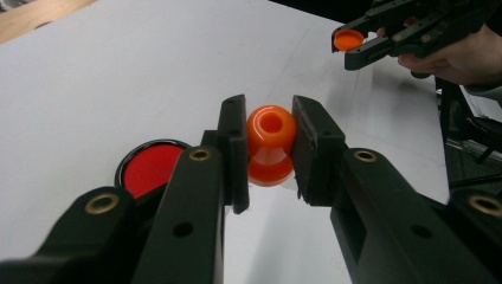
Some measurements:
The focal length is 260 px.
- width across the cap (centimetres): 2.7
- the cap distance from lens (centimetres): 24.9
